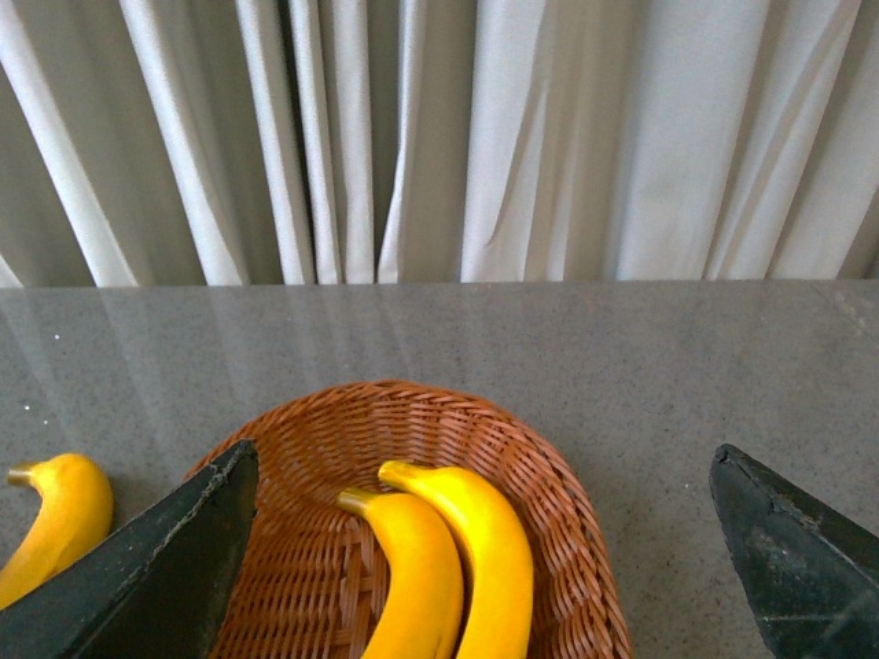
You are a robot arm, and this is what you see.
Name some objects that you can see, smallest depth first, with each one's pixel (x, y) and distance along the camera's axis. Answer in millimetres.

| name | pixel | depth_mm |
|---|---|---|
| yellow banana | [423, 608] | 264 |
| yellow banana | [492, 541] | 297 |
| brown wicker basket | [313, 580] | 322 |
| yellow banana | [74, 515] | 337 |
| white curtain | [143, 142] | 608 |

